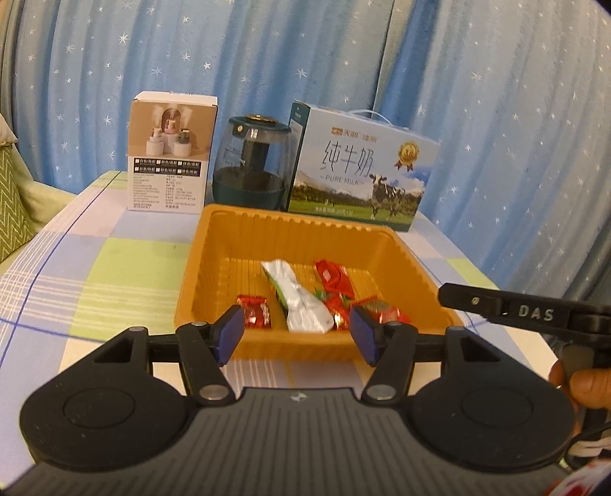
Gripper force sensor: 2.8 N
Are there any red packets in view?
Yes, there are.

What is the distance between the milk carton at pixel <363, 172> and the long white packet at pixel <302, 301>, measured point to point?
approximately 28.3 centimeters

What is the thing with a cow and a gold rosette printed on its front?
A pure milk box

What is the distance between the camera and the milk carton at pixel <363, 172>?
approximately 47.9 centimeters

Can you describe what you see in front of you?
A black gripper is in front of an orange tray of small packets on a checked tablecloth, with two boxes and a glass container behind it and starry blue curtains in the background.

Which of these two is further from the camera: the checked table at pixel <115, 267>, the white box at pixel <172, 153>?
the white box

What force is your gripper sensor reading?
2.8 N

